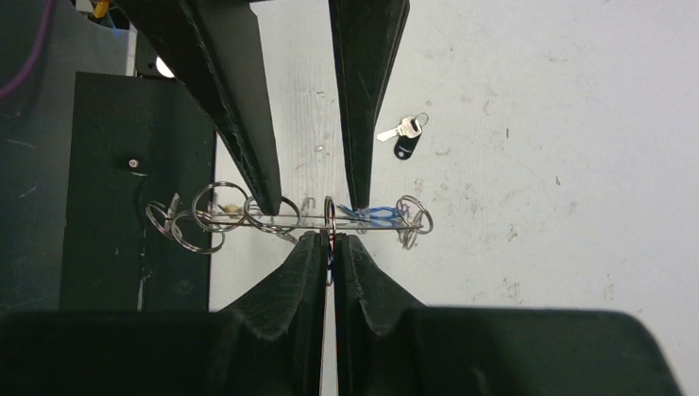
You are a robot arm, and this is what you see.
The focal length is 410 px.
| point x=144, y=58 z distance from camera | 397 millimetres |
| camera depth of point x=215, y=393 | 37 millimetres |
| point x=205, y=334 camera range | 35 millimetres |
| estimated depth of point x=129, y=181 | 390 millimetres |
| spatial distance point x=215, y=393 to point x=61, y=122 | 442 millimetres |
| point x=263, y=24 to point x=205, y=334 straight line | 459 millimetres |
| camera-to-point x=622, y=190 distance | 560 millimetres |
| point x=263, y=24 depth | 439 millimetres |
